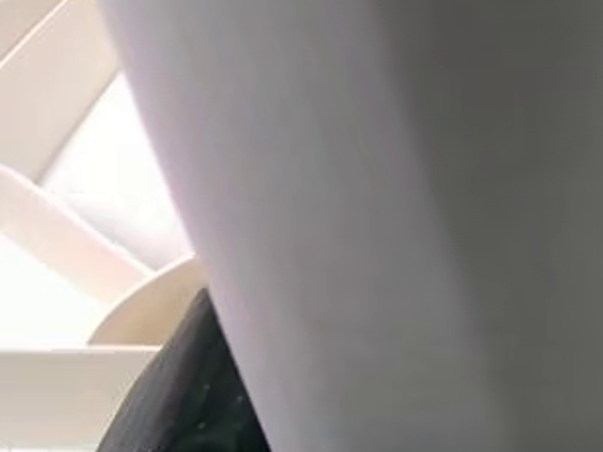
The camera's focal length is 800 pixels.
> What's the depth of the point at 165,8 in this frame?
It's about 5.4 cm away.
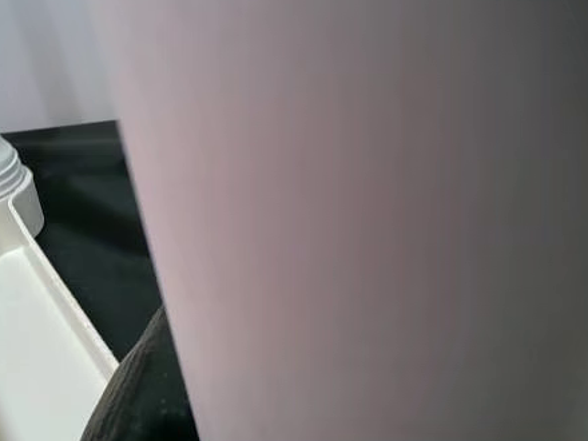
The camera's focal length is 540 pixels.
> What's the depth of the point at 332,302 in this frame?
It's about 5.2 cm away.
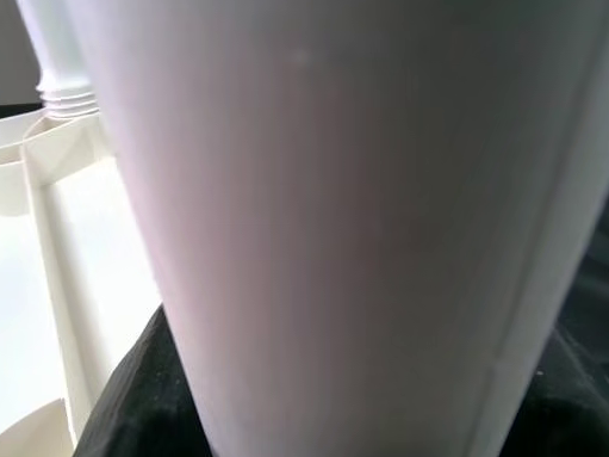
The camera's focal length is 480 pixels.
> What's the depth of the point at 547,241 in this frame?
It's about 5.4 cm away.
